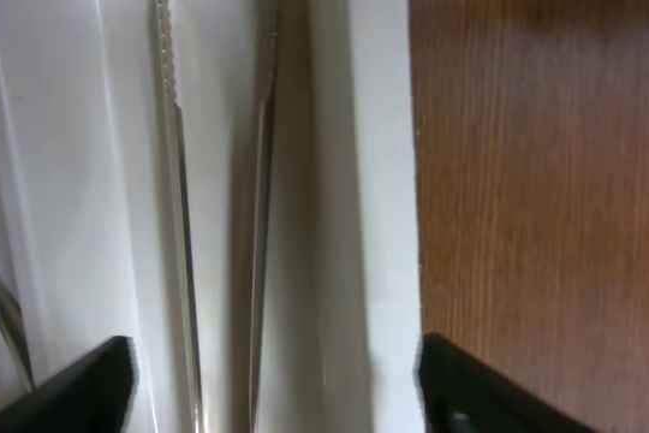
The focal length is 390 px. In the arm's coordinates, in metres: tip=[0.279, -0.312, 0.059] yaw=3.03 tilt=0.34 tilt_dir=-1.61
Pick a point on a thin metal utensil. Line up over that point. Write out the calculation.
Thin metal utensil: pixel (172, 110)
Going straight down, the gripper lands at: (280, 281)
Offset right in the picture ≈ -0.043 m
Offset up in the picture ≈ 0.068 m
Picture right, in the arm's axes = (cos(yaw), sin(yaw)) = (cos(3.03), sin(3.03)) = (-0.994, 0.111)
Picture up, in the arm's axes = (-sin(yaw), cos(yaw)) = (-0.111, -0.994)
Move = offset right × picture right + offset up × picture up = -0.043 × (-0.994, 0.111) + 0.068 × (-0.111, -0.994) = (0.035, -0.072) m
New position = tip + move = (0.279, -0.312) + (0.035, -0.072) = (0.314, -0.384) m
Length of the move = √(0.035² + (-0.072)²) = 0.080 m
Lined up before the move (within 0.02 m)? 0.080 ≥ 0.02, so no
